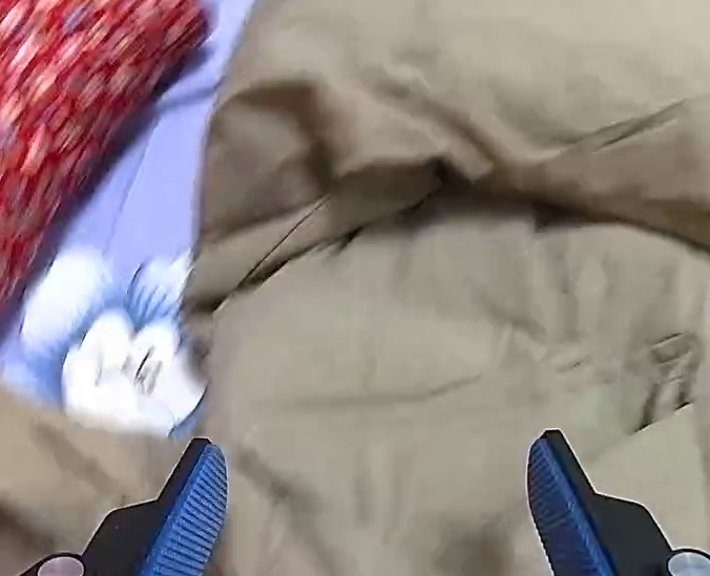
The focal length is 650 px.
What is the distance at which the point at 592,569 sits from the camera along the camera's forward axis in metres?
0.08

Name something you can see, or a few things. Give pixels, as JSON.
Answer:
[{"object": "tan puffer coat", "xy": [485, 221]}]

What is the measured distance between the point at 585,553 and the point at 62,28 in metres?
0.28

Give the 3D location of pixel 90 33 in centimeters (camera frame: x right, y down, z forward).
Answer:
(-11.8, -11.3, 25.3)

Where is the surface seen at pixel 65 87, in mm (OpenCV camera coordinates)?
(-125, -85, 248)

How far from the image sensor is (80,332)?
0.27 metres

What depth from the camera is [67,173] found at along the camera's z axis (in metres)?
0.26

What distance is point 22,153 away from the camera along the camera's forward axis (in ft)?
0.78

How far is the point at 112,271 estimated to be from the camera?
11.16 inches

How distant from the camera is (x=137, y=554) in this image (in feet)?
0.27

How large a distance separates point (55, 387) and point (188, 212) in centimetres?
10.5

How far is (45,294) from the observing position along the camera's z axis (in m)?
0.28

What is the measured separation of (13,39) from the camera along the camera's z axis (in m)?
0.23
